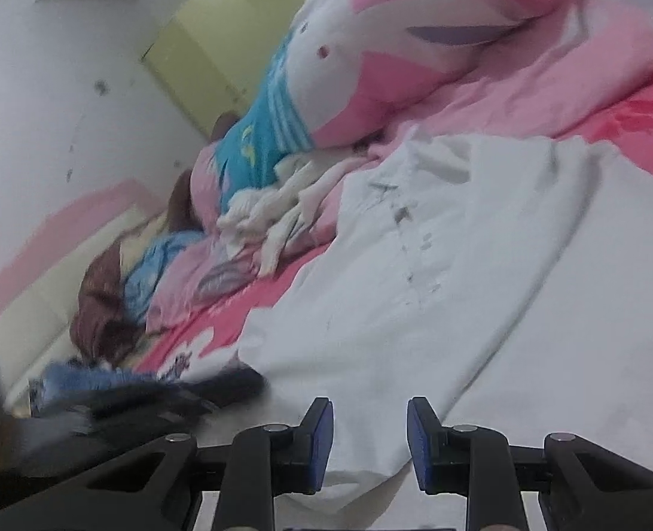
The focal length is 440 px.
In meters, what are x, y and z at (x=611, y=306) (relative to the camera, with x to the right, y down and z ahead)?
(0.148, 0.019, 0.198)

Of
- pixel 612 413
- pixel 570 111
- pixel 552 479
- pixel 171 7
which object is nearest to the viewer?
pixel 552 479

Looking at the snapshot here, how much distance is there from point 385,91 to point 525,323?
1.961 feet

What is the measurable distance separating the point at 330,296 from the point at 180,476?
1.485 feet

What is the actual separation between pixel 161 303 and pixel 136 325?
0.14 meters

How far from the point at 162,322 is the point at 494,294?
3.367ft

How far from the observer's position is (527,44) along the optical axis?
22.37 inches

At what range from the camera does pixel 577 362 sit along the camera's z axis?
0.19m

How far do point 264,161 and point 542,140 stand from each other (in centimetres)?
65.7

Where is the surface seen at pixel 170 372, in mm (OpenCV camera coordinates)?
(-305, 200, 808)

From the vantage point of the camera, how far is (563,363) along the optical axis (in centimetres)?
19.4

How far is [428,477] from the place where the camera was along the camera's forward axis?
0.09m

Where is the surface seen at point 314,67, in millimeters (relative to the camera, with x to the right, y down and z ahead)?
(-28, -351, 737)

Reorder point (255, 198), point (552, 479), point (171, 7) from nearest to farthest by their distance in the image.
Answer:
point (552, 479), point (255, 198), point (171, 7)

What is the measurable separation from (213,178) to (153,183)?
33.86 inches

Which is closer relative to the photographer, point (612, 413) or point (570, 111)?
point (612, 413)

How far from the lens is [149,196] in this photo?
1.84m

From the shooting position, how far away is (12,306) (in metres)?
1.15

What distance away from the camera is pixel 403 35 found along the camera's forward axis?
62.9 centimetres

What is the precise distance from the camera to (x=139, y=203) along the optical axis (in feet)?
5.78

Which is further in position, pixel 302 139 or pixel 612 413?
pixel 302 139

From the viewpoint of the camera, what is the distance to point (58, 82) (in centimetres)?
176.2
